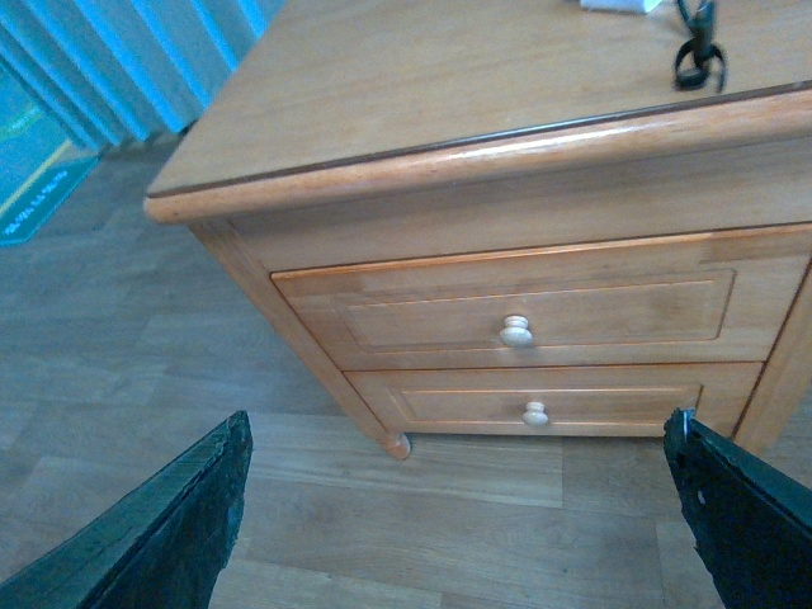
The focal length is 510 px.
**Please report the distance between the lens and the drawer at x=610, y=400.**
approx. 0.481 m

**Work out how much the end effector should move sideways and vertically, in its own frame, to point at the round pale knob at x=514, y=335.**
right: 0.073 m, down: 0.138 m

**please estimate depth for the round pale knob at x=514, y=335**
approx. 0.383 m

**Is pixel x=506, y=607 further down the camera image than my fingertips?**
yes

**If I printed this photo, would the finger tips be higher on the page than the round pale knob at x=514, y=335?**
no

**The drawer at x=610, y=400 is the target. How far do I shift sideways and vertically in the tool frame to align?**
right: 0.186 m, down: 0.245 m

